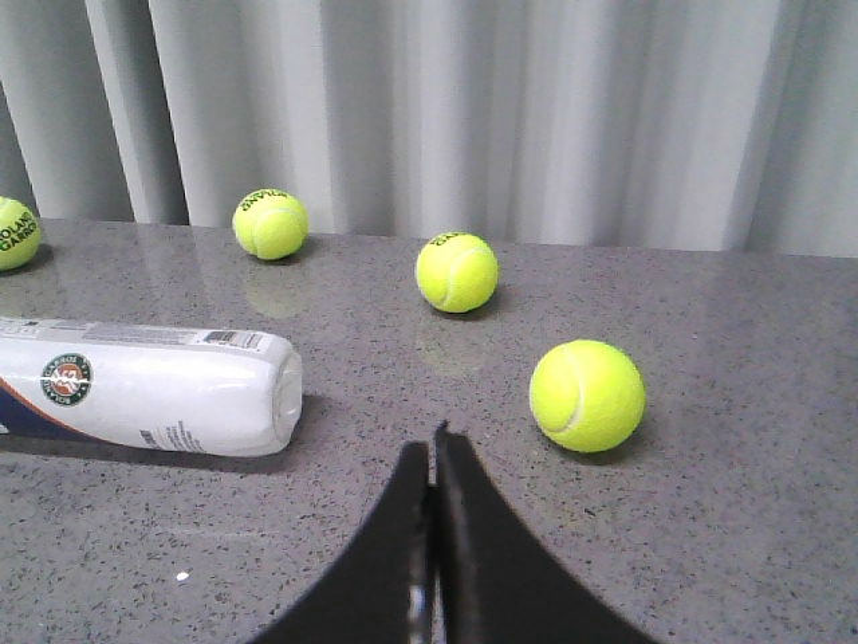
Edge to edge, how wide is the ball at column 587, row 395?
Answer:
6.5 cm
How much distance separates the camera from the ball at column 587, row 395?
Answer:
36.5 cm
